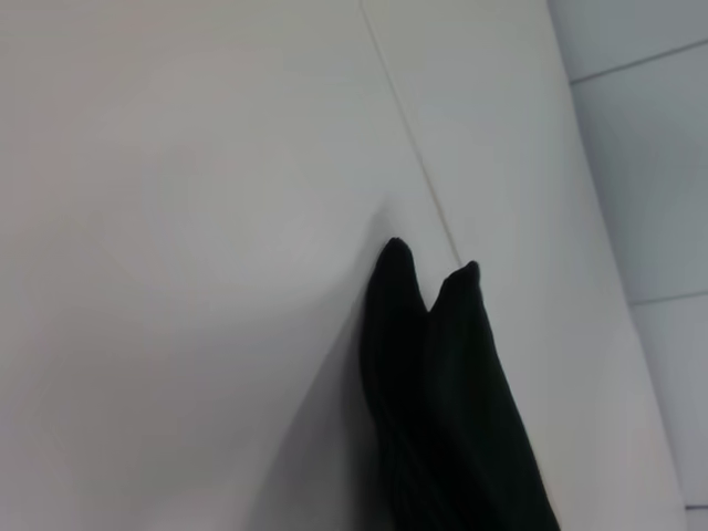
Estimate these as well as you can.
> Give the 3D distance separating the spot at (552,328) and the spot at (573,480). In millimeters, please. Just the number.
118
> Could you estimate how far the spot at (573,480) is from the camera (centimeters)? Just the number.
50.8
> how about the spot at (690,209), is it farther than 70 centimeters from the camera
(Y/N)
Y.
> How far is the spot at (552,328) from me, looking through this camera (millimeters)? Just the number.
550
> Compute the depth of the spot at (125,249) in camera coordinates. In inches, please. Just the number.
6.4
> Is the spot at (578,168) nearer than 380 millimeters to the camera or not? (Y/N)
N.
